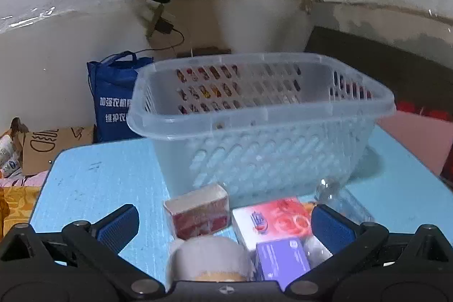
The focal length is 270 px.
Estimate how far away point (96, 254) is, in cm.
7.3
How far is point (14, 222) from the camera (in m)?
0.568
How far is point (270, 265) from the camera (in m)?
0.195
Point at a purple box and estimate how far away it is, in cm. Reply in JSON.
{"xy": [282, 258], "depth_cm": 20.1}
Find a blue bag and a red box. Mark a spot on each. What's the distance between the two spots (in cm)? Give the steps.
Blue bag: at (112, 103), depth ≈ 88.6 cm
Red box: at (199, 211), depth ≈ 24.1 cm
Gap across the image ≈ 42.0 cm
Depth gap = 88.6 − 24.1 = 64.5 cm
Straight-line distance = √(gap across the image² + depth gap²) = √(42.0² + 64.5²) = 77.0 cm
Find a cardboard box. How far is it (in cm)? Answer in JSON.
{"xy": [47, 146], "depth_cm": 88.3}
